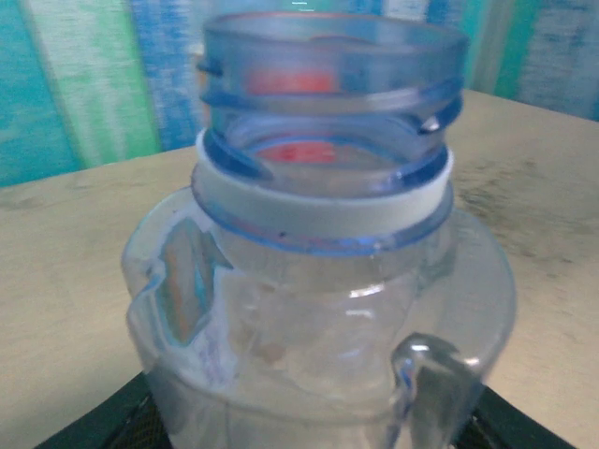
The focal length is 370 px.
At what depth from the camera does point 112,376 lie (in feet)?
0.669

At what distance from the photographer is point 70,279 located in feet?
0.885

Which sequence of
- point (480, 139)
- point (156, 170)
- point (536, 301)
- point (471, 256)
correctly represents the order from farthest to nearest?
point (480, 139)
point (156, 170)
point (471, 256)
point (536, 301)

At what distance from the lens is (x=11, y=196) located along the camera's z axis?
0.372m

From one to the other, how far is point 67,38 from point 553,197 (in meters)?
0.531

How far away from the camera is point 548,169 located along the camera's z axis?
1.395 feet

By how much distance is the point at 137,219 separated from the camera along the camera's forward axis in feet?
1.106

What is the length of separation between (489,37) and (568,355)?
0.694 metres

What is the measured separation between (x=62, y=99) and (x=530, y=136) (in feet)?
1.974

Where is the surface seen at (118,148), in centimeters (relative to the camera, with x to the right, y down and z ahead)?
(-22.8, -9.6, 45.3)

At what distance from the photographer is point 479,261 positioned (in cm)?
29.1

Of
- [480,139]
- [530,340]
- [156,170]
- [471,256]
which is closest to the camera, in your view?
[530,340]

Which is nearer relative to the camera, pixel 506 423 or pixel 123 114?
pixel 506 423

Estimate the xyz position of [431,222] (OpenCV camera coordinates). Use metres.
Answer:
(0.120, -0.003, 0.334)

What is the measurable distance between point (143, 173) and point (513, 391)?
0.397 meters

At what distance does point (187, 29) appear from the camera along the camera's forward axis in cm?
43.7

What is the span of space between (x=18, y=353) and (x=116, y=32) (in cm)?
34.5

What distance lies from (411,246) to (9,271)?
0.315 metres

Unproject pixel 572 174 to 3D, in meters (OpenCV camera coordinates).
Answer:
(0.312, -0.058, 0.416)

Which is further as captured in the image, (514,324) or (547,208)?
(547,208)

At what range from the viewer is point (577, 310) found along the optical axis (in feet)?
0.803

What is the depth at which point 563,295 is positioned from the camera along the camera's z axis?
0.256 m

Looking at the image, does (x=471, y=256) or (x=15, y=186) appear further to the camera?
(x=15, y=186)
